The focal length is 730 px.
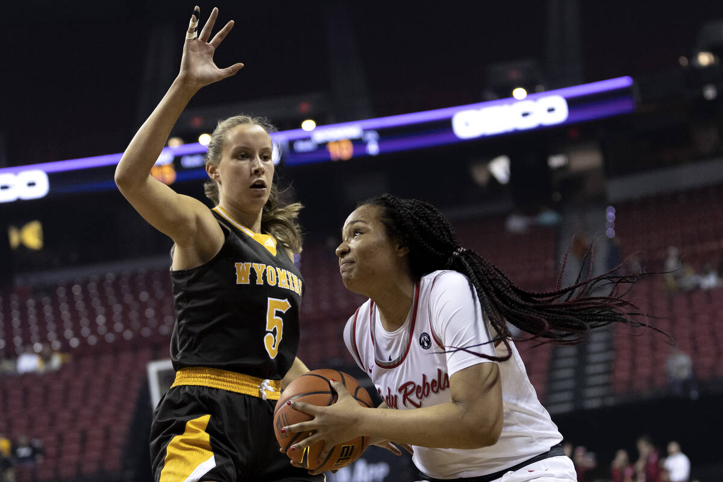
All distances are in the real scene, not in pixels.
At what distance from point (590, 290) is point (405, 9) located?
1739 cm

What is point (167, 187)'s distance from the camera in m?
2.52

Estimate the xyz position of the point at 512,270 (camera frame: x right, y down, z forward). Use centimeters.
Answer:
(311, 60, 1496)

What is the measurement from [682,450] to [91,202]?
13.0 m

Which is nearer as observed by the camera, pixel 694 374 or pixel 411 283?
pixel 411 283

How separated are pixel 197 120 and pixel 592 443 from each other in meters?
11.2

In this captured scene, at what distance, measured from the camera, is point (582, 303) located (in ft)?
8.54

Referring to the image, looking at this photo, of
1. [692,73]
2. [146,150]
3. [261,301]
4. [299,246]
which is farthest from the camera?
[692,73]

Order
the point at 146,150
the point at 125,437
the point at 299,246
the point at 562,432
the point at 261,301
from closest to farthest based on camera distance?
the point at 146,150 < the point at 261,301 < the point at 299,246 < the point at 562,432 < the point at 125,437

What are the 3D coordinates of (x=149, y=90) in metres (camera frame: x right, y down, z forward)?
(-5.18, -3.67, 17.73)

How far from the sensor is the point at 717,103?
1608 centimetres

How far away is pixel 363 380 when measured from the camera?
892 centimetres

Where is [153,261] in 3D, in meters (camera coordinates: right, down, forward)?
(-4.89, 0.47, 17.08)

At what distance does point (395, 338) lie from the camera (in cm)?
260

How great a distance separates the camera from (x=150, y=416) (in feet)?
32.9

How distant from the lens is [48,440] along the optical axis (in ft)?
37.9

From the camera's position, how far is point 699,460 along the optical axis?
29.3 feet

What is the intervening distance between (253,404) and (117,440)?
9.52 meters

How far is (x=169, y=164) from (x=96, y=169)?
1504mm

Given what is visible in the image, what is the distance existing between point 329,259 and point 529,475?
14.3 metres

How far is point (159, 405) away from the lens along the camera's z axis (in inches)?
108

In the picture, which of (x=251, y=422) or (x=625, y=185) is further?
(x=625, y=185)

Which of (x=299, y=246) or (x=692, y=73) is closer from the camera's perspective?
(x=299, y=246)
